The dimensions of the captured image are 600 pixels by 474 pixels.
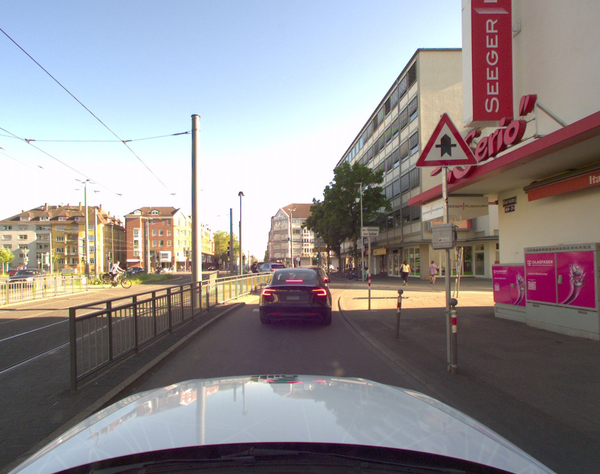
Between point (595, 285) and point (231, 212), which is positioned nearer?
point (595, 285)

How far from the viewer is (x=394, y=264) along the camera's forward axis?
32630mm

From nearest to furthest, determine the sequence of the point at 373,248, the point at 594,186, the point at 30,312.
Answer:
the point at 594,186 < the point at 30,312 < the point at 373,248

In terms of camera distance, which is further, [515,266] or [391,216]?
[391,216]

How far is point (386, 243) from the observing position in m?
34.5

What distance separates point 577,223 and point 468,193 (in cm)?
249

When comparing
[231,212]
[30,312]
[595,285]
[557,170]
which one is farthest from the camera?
[231,212]

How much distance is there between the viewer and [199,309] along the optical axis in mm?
7815

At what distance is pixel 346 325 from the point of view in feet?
24.4

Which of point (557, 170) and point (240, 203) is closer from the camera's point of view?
point (557, 170)

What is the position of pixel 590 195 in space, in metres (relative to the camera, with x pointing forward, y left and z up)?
(6.45, -5.58, 0.74)

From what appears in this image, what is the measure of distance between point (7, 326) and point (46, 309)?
3039 mm

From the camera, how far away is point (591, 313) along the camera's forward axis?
5.75 metres

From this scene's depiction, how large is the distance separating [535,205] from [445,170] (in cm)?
472

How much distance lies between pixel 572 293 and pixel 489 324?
1.55 meters

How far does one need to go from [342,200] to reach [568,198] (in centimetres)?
2185

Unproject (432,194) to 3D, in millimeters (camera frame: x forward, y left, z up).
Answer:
(8785, -3608, 1130)

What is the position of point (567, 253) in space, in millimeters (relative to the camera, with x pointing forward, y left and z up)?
(6216, -5075, -356)

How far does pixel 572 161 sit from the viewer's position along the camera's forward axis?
6.32 metres

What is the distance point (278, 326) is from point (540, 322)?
5.62 m

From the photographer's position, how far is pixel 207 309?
28.1 feet

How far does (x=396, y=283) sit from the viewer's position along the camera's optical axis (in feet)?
74.6

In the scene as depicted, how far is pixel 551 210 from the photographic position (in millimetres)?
7209
